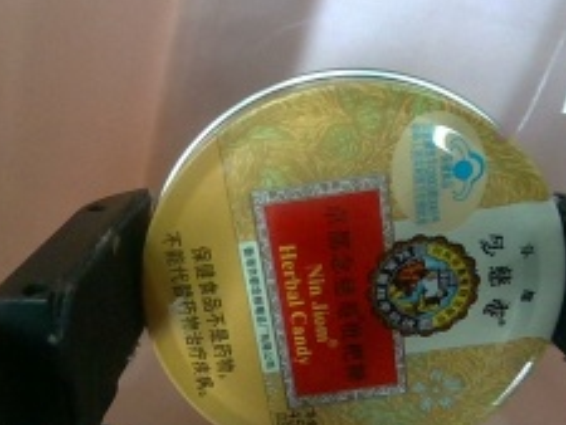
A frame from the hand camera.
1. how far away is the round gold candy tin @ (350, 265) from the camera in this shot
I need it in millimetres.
around 84 millimeters
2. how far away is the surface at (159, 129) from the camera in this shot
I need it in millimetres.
around 162 millimeters
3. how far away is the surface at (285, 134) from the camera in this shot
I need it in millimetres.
around 79 millimeters
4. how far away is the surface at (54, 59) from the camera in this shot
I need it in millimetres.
around 156 millimeters
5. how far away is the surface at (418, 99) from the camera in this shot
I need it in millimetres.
around 78 millimeters
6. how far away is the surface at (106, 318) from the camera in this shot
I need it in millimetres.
around 77 millimeters
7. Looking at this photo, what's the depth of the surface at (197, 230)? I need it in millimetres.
around 83 millimeters
